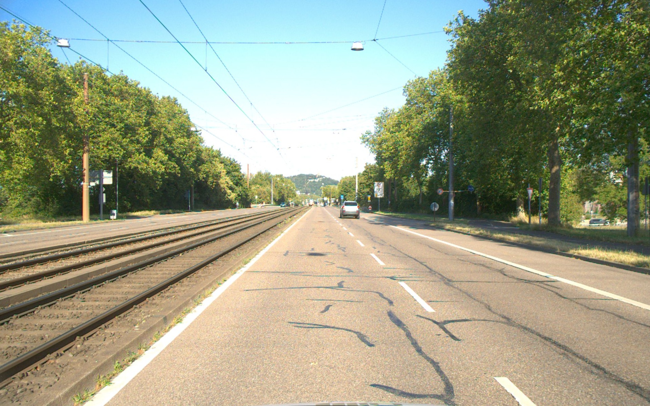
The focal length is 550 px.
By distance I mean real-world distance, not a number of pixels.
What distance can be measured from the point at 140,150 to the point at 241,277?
57616 mm

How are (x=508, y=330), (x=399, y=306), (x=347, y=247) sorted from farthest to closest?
(x=347, y=247) > (x=399, y=306) > (x=508, y=330)

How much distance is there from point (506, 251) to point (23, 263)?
14.5 m

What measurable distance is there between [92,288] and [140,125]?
58.9 m

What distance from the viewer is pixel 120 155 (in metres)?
63.6

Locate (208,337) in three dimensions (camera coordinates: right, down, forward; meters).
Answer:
(-1.36, 1.47, 6.09)

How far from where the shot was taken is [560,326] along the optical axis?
22.8 ft

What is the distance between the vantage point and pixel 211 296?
28.4 ft

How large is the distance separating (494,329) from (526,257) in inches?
394

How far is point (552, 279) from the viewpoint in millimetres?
11238

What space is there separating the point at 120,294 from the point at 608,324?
26.0 feet

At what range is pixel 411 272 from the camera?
479 inches

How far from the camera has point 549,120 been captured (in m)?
27.1

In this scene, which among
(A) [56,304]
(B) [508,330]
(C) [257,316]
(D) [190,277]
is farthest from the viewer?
(D) [190,277]

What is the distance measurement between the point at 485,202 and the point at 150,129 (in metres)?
42.8

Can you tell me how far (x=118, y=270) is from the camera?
13.2 m

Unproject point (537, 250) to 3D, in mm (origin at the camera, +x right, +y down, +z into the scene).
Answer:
(7021, 1629, 18526)

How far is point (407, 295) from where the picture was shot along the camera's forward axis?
9.23m

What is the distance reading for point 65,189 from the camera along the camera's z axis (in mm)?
63469

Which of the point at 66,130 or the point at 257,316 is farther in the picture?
the point at 66,130

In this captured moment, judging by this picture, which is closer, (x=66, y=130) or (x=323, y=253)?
(x=323, y=253)

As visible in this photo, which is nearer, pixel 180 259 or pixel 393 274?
pixel 393 274

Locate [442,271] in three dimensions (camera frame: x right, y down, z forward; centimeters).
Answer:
(257, 157, 1252)
